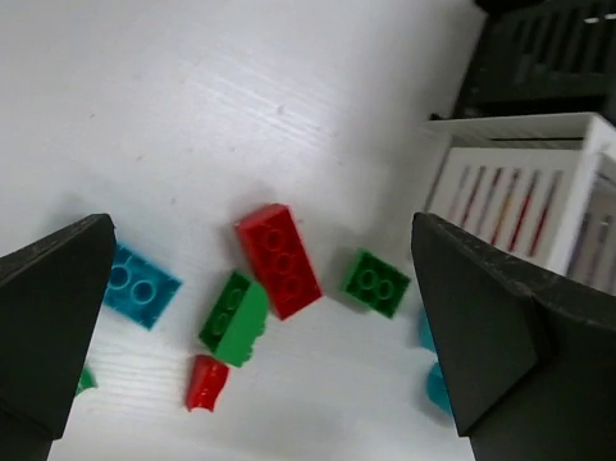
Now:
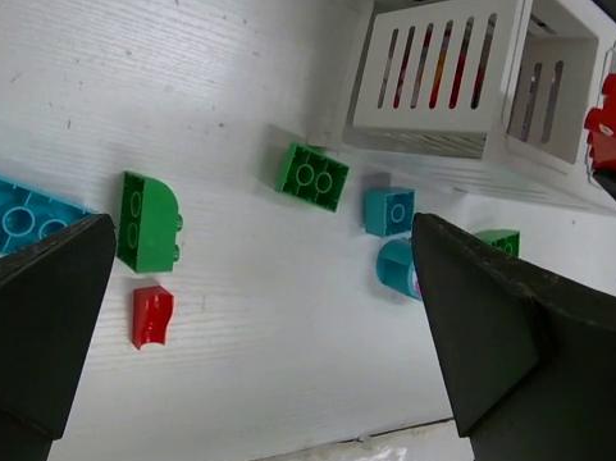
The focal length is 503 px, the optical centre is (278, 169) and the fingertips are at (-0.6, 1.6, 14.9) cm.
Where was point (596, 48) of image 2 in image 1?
out of view
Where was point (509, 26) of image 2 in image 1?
[569, 186]
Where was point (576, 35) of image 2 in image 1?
out of view
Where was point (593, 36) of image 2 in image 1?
out of view
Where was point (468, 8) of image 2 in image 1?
[536, 160]
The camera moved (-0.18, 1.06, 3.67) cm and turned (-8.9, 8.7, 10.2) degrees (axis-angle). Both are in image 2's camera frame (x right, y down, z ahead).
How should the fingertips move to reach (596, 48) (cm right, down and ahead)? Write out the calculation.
Match in image 1: out of view, so can't triangulate
Depth by eye ≈ 27.9 cm
Right of the camera ≈ 17.8 cm
Down from the camera ≈ -6.9 cm
Offset = (right, down, depth) − fingertips = (17.8, -6.9, 27.9) − (-0.6, 1.6, 14.9) = (18.4, -8.5, 13.0) cm
Between the fingers? no
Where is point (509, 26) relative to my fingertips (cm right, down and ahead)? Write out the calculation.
Match in image 1: (569, 186)
Lens distortion: small
Without the rotation = (569, 186) rotated by (8.9, -8.7, -10.2) degrees = (470, 67)
Parallax in y = 67 − 26 = 41 px
Pixels from centre = 67 − 169 = -102 px
Depth = (focal length × move down − pixels from centre × move ahead) ÷ parallax = (503 × 1.06 − (-102) × 3.67) ÷ 41 = (533.18 − (-374.34)) ÷ 41 = 907.52 ÷ 41 = 22.1 cm
Right of the camera = (x − centre x) × depth ÷ focal length = (509 − 278) × 22.1 ÷ 503 = 10.1 cm
Down from the camera = (y − centre y) × depth ÷ focal length = (26 − 169) × 22.1 ÷ 503 = -6.3 cm
Offset = (right, down, depth) − fingertips = (10.1, -6.3, 22.1) − (-0.6, 1.6, 14.9) = (10.7, -7.9, 7.2) cm
Between the fingers? no
